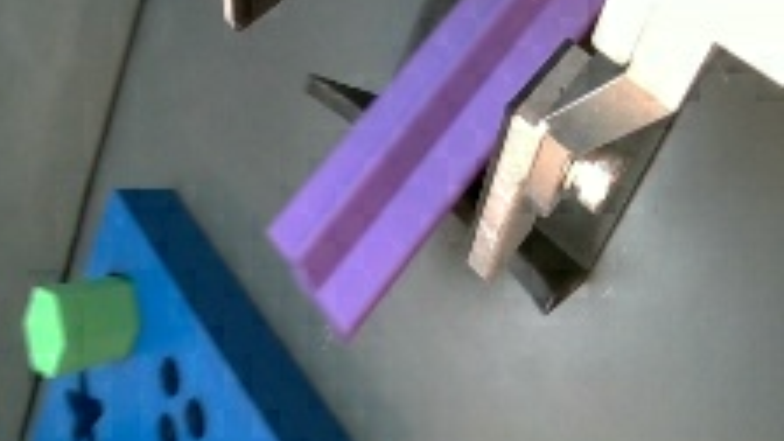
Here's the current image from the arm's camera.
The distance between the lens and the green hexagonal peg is thirty-one centimetres.
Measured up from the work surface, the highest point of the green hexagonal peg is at ten centimetres.
